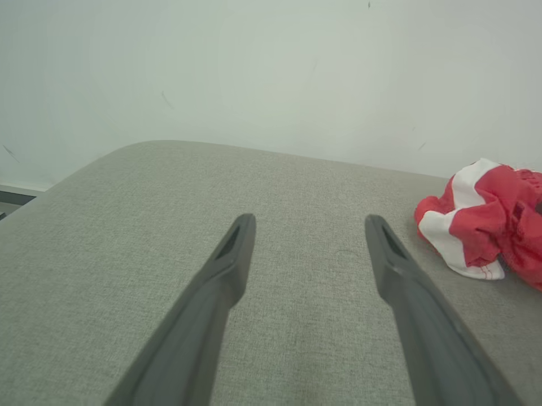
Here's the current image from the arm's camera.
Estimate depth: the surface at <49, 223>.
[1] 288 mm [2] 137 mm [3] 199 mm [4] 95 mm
1
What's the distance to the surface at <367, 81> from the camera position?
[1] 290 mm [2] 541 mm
2
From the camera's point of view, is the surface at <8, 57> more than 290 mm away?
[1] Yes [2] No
1
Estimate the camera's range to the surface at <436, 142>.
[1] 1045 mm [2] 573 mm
2
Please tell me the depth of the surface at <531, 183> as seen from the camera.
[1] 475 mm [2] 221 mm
2
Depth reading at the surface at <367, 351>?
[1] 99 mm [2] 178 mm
2
